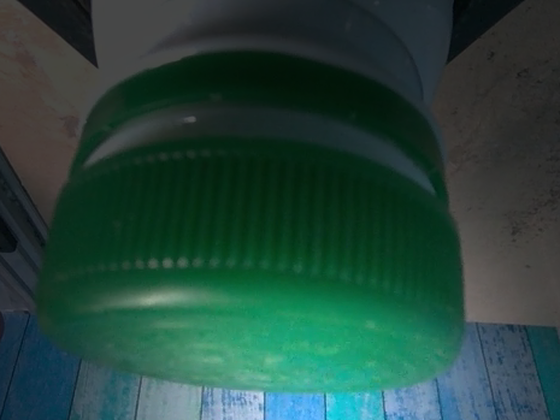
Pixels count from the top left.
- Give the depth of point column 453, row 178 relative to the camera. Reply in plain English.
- Somewhere near 36.2 centimetres.
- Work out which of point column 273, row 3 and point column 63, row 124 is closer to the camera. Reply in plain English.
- Point column 273, row 3 is closer to the camera.
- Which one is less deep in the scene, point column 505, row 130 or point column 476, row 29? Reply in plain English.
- Should be point column 476, row 29.
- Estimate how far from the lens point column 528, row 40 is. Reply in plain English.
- 25.6 centimetres or so.
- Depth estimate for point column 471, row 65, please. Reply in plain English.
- The depth is 27.1 centimetres.
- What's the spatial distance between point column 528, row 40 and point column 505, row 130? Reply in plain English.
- Approximately 7.3 centimetres.
